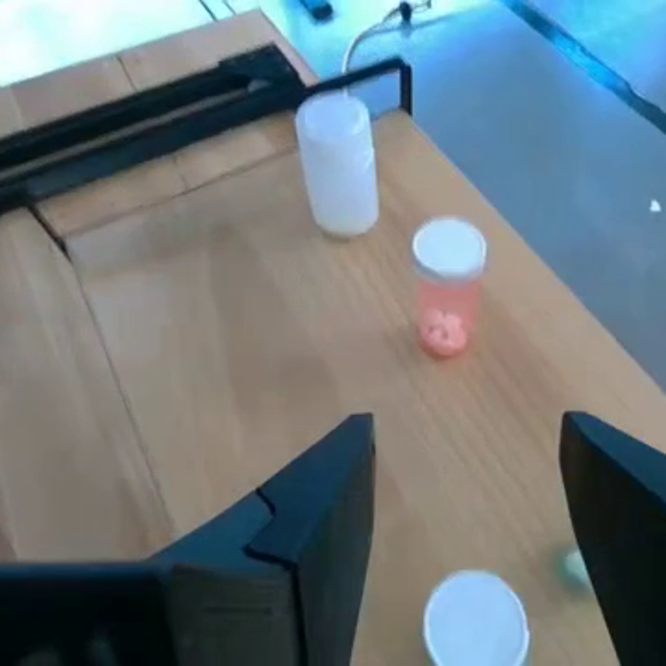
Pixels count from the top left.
> my fingertips and the pink bottle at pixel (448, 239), less than 6 centimeters apart? Reply YES or NO.
NO
> In the direction the gripper is pointing, how far off is the white cap at pixel (476, 620) in cm?
1.9 centimeters
